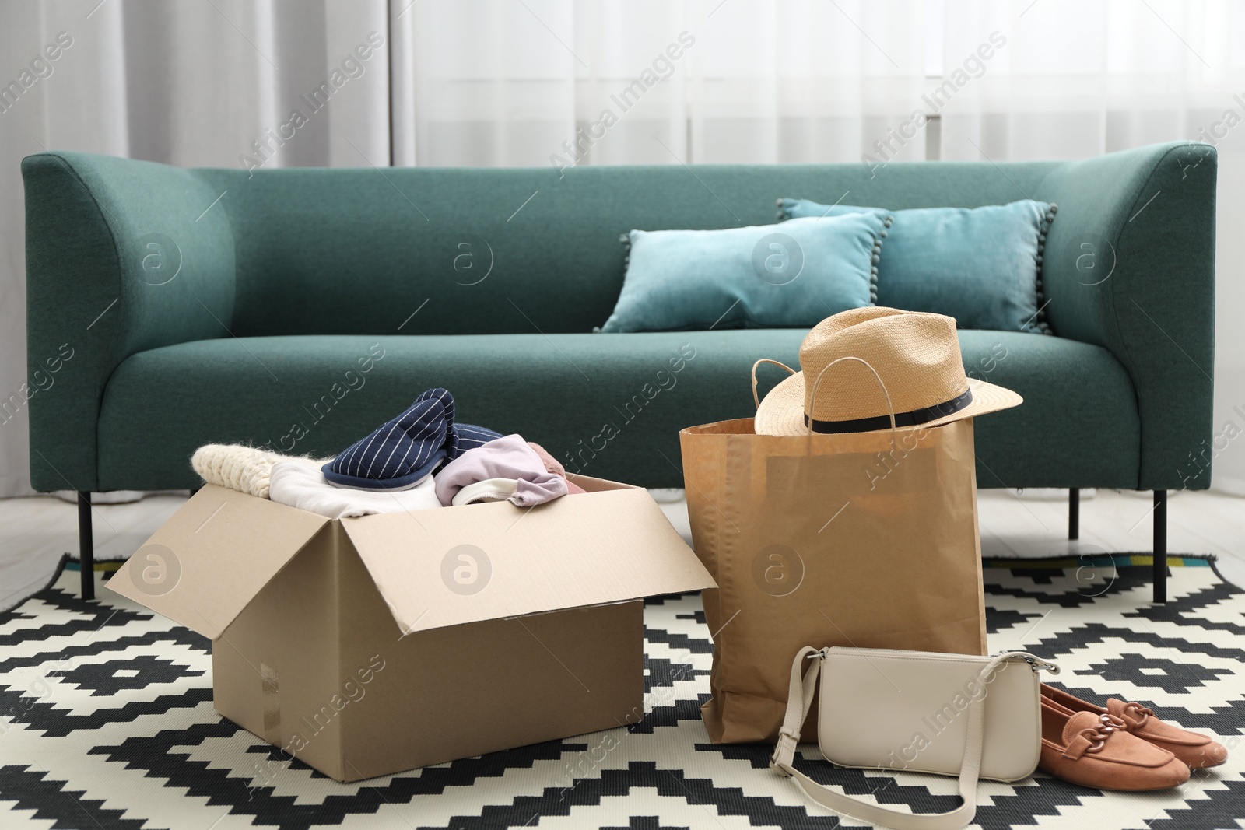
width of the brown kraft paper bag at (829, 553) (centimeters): 30
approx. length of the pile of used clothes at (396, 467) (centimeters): 44
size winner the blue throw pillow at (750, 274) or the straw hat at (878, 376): blue throw pillow
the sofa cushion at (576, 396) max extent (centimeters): 163
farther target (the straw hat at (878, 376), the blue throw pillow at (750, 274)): blue throw pillow
